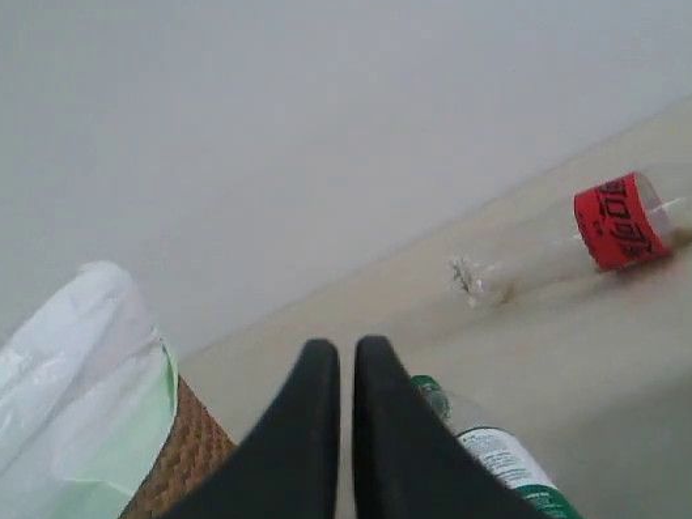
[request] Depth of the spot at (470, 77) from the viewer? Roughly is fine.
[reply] 64 centimeters
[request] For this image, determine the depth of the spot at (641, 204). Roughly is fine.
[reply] 45 centimeters
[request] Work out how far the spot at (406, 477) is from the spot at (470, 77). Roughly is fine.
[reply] 61 centimeters
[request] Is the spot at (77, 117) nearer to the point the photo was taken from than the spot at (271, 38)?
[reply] No
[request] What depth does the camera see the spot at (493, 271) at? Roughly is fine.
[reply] 55 centimeters
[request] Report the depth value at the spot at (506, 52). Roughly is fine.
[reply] 62 centimeters
